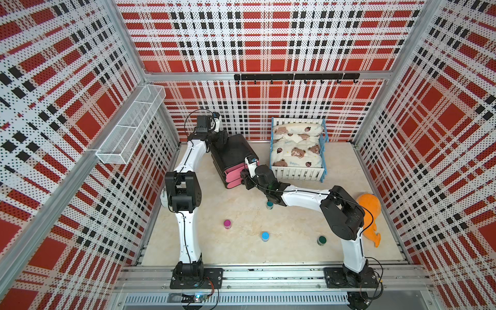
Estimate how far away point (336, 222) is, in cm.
51.0
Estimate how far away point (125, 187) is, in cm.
80.4
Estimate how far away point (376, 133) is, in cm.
108.4
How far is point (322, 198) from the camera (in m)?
0.55
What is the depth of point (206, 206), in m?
0.96
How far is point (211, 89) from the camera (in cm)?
99.7
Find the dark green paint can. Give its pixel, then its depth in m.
(322, 240), 0.818 m
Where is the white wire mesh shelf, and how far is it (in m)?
(119, 146), 0.708 m
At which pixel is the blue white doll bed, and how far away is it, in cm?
(299, 146), 108.5 cm
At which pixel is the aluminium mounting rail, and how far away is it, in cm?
(153, 278), 76.9 cm
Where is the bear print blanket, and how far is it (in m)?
(294, 144), 1.103 m
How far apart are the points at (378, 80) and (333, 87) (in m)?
0.21
